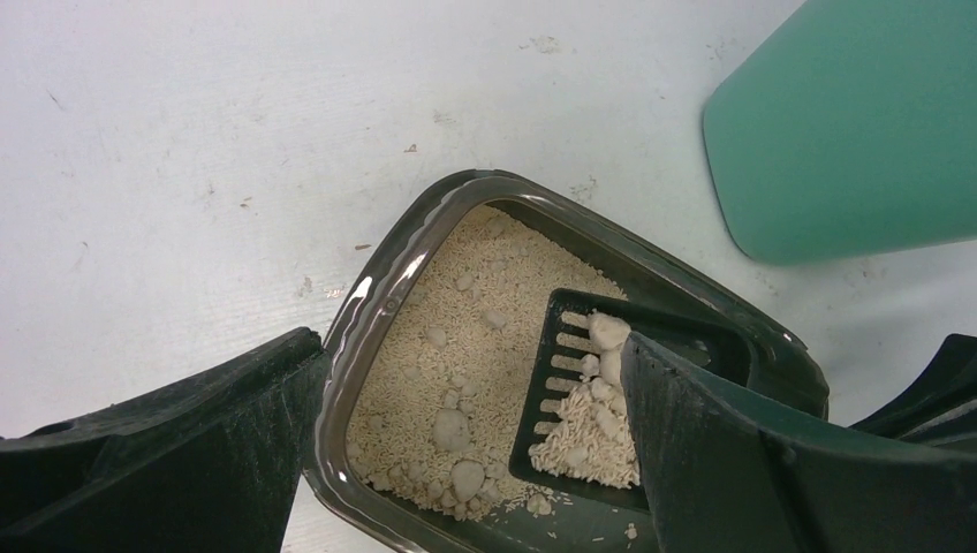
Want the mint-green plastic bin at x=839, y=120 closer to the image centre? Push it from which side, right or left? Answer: Right
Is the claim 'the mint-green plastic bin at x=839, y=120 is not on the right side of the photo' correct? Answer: No
